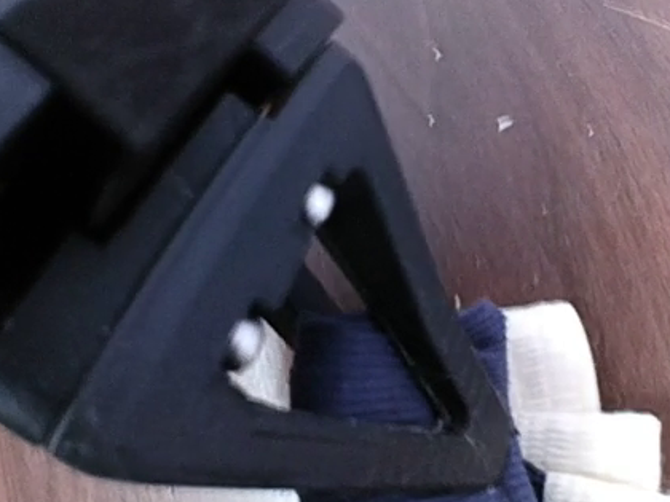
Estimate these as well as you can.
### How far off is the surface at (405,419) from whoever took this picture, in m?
I'd estimate 0.088m.

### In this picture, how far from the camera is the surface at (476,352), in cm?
Around 9.1cm.

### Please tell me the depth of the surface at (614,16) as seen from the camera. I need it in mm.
Around 137mm.

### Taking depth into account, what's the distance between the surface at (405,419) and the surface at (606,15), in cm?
About 13.2cm.

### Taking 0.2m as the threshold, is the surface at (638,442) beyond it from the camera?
No.

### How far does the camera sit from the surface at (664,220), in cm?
It's 11.5cm away.

